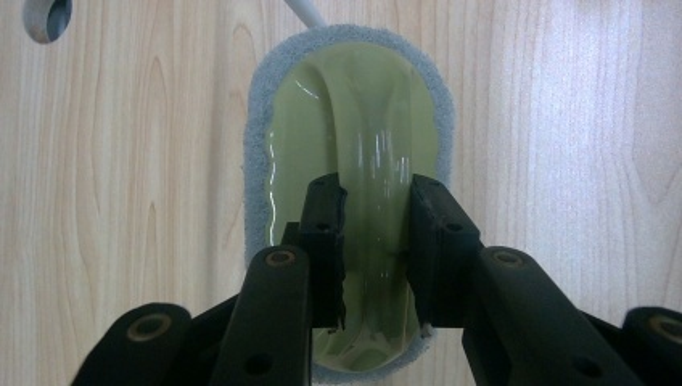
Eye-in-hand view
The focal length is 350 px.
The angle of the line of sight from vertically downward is 15°.
